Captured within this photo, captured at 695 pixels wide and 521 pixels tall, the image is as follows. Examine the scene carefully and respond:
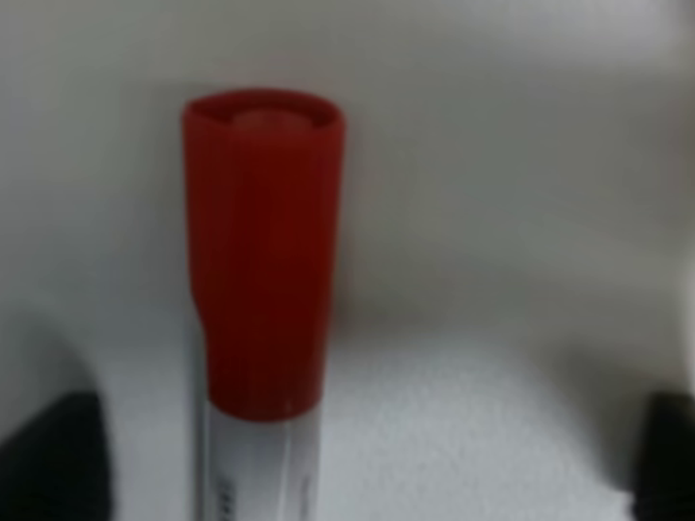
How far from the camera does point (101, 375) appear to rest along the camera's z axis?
0.375 feet

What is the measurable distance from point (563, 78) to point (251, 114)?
3.6cm

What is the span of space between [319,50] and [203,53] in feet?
0.04

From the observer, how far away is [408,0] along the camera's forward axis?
0.298 ft

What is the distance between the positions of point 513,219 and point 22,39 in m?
0.06

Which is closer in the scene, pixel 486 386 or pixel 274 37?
pixel 274 37

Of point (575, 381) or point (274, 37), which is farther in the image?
point (575, 381)

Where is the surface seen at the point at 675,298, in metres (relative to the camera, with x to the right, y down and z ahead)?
(0.043, 0.005, 0.108)

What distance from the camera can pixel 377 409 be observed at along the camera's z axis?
117 millimetres

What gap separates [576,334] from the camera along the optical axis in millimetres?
111

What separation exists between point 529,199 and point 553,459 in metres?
0.04

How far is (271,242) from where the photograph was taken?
0.09 m

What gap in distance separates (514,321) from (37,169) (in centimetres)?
6.4

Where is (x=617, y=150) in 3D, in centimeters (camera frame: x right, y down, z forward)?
(3.2, -1.3, 9.9)

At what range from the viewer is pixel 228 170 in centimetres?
8.3

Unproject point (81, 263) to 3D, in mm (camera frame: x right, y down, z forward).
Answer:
(-34, 0, 106)

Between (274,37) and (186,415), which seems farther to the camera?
(186,415)

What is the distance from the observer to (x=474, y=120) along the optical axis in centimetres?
9.7

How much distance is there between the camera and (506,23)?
0.09 m

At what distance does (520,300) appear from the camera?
0.11 metres

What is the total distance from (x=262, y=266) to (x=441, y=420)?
43 mm
